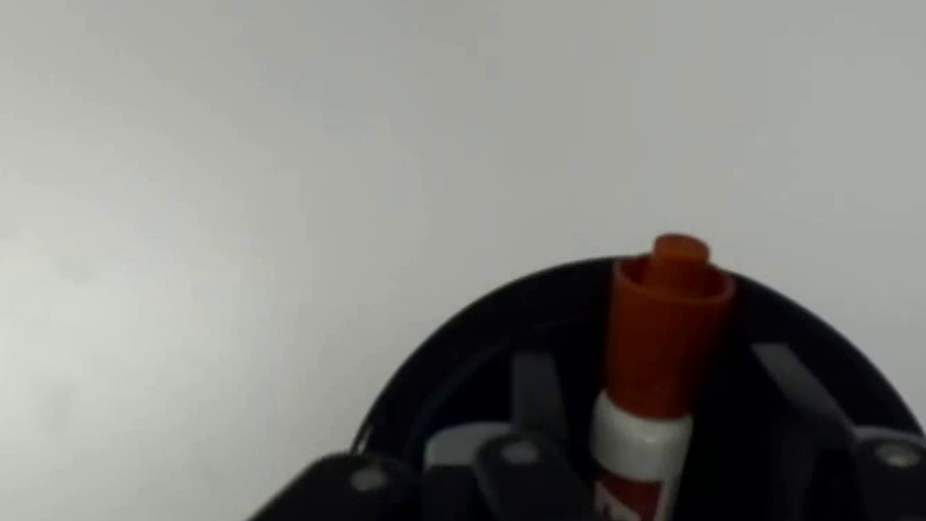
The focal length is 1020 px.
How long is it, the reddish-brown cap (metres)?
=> The estimate for the length of the reddish-brown cap is 0.03 metres.
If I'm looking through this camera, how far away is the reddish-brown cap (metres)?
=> The distance from the camera to the reddish-brown cap comes out to 0.16 metres.
